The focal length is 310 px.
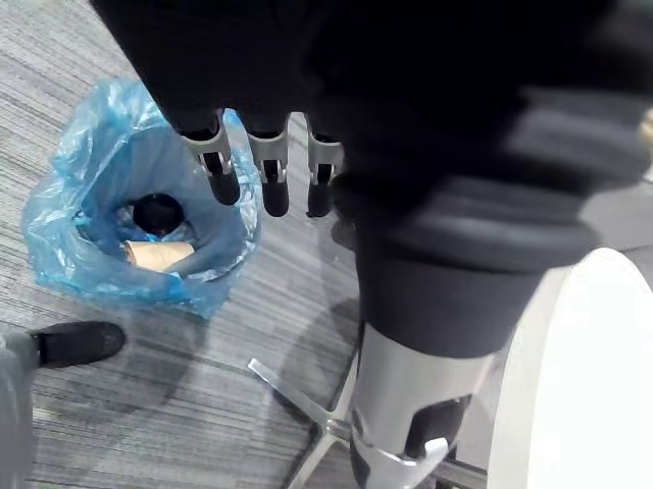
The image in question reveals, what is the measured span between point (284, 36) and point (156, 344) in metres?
0.604

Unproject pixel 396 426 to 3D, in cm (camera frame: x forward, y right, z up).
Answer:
(8.4, 1.7, -4.7)

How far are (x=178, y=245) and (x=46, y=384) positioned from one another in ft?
0.903

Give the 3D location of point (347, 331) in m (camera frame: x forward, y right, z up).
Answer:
(0.774, 0.036, -0.194)

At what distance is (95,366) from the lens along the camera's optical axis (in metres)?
0.490

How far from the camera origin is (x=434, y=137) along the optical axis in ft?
0.166

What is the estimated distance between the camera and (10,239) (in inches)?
17.96

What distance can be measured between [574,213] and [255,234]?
388 mm

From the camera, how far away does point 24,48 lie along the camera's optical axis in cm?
49.6

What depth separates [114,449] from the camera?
48.6cm

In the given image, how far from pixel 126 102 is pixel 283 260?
434 millimetres

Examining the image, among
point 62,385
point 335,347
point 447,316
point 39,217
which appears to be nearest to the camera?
point 447,316

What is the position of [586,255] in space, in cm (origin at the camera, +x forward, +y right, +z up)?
(6.1, 5.1, 0.0)

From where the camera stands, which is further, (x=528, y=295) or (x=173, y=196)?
(x=173, y=196)

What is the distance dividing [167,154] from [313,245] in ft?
1.309

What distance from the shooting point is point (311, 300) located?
2.393 feet

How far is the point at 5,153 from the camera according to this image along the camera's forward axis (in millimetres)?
464

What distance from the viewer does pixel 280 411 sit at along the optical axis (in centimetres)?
64.1

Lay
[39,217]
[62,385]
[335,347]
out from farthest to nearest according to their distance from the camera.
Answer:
[335,347], [62,385], [39,217]

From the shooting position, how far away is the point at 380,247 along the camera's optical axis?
0.210 ft

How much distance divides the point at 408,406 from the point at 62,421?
0.609m

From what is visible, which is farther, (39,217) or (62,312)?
(62,312)
